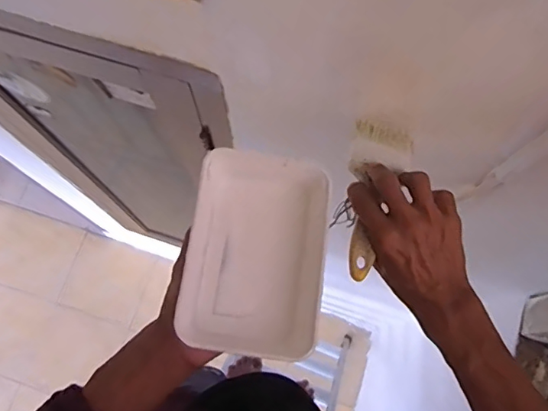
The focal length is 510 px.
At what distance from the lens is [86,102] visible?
1239mm

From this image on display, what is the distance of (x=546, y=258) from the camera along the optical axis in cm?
83.8

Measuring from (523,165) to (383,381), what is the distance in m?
1.61

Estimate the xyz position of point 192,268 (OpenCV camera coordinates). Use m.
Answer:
(-0.066, 0.051, 0.417)

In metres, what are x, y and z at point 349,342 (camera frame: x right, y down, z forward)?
(0.363, 0.658, 2.466)

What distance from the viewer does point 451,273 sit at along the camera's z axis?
1.443ft

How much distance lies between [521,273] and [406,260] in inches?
23.77

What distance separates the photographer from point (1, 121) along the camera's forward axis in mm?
1287

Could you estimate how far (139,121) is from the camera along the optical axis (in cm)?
133.6

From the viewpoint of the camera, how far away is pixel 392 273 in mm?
457

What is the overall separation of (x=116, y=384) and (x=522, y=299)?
85.6cm

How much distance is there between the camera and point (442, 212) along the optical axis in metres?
0.45

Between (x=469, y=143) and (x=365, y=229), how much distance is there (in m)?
0.19

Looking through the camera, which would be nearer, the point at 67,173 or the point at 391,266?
the point at 391,266

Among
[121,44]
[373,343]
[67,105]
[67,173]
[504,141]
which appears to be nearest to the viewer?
[504,141]

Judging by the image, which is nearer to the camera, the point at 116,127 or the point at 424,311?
the point at 424,311

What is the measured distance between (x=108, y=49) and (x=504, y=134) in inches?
18.32

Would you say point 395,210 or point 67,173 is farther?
point 67,173

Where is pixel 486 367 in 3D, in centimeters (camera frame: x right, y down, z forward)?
(16.8, 12.9, 40.8)

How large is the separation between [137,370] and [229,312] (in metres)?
0.10

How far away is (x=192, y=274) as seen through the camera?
41.8 centimetres

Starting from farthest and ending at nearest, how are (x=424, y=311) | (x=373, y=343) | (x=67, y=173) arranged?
(x=373, y=343) → (x=67, y=173) → (x=424, y=311)

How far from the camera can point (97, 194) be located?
168.0cm
